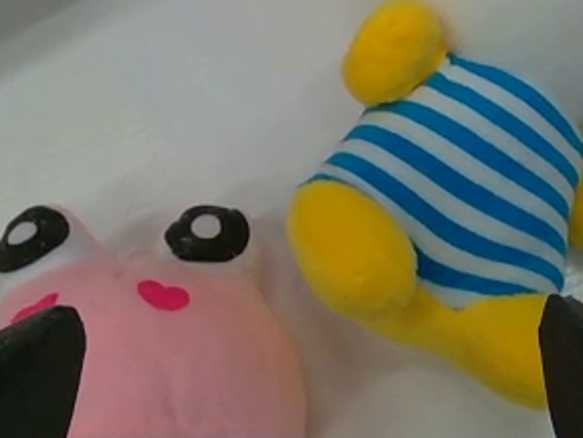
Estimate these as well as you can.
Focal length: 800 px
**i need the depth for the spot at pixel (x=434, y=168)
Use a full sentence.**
The spot at pixel (x=434, y=168) is at a depth of 22.3 cm.

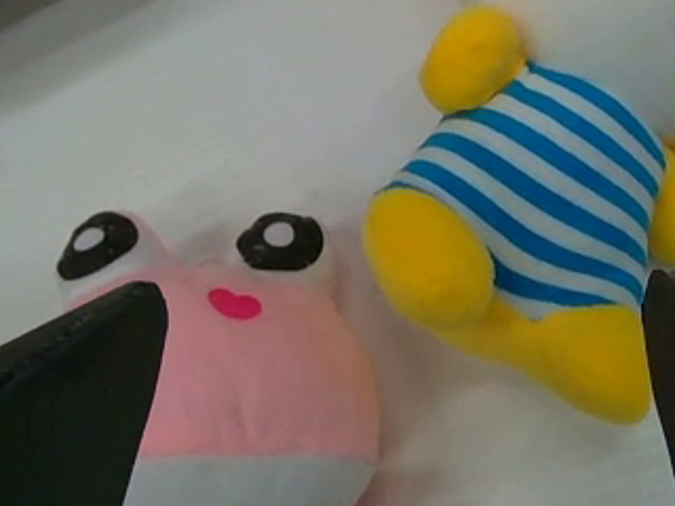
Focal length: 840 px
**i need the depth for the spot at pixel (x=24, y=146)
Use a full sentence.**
The spot at pixel (x=24, y=146) is at a depth of 35.9 cm.

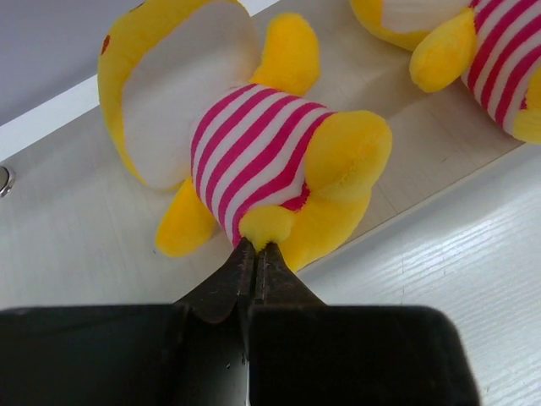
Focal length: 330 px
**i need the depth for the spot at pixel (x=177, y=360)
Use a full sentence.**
The spot at pixel (x=177, y=360) is at a depth of 3.6 cm.

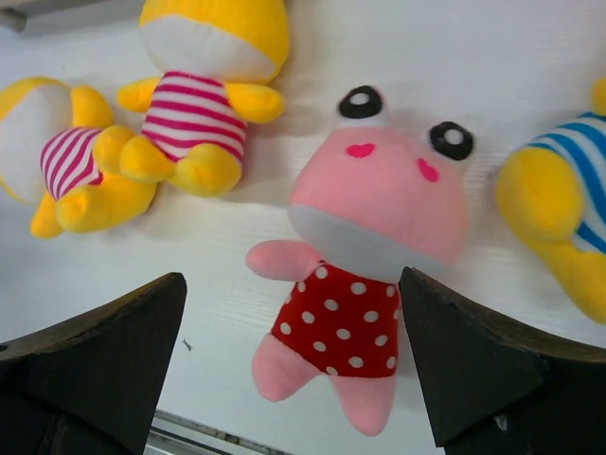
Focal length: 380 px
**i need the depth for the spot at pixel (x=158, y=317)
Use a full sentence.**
The spot at pixel (x=158, y=317) is at a depth of 12.1 cm.

